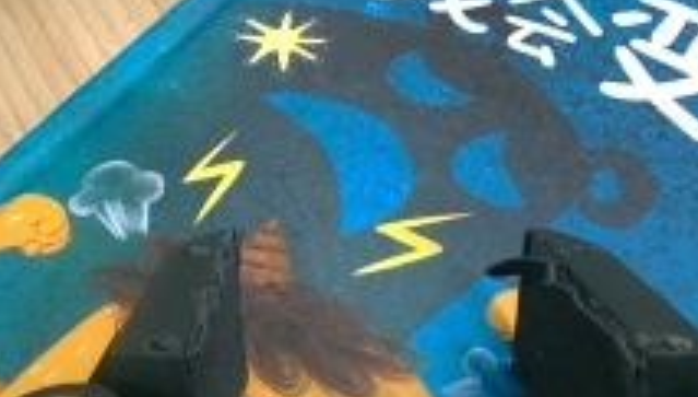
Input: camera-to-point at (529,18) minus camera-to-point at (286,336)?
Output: 4.3 centimetres more distance.
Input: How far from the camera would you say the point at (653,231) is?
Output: About 12.3 centimetres from the camera.
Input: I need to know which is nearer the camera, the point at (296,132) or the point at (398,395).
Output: That would be the point at (398,395).
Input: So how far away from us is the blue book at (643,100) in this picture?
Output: The depth is 14.1 centimetres.
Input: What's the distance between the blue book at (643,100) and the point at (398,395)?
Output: About 7.8 centimetres, straight-line.
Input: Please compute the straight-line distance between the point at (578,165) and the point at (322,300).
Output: Around 5.3 centimetres, point to point.
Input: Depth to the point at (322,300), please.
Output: It's about 11.4 centimetres away.
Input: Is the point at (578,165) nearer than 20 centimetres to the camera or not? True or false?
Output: true
